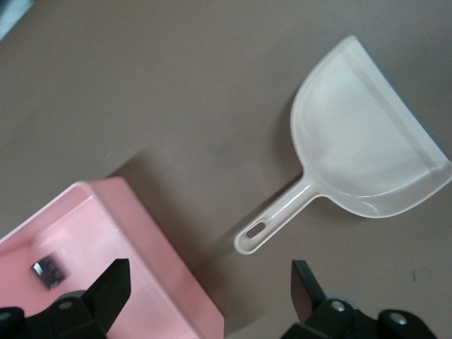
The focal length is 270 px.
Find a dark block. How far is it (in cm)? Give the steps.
Pixel: (49, 272)
Edges: (40, 259), (58, 284)
Size in pixels = √((58 - 40)² + (284 - 259)²) = 31 px
True size ≈ 5.3 cm
Depth = focal length · true size / size in pixels = 270 · 5.3 / 31 = 46.2 cm
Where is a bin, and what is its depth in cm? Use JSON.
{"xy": [106, 234], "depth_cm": 45.2}
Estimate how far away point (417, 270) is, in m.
0.406
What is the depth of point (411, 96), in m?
0.373
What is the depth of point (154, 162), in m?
0.423
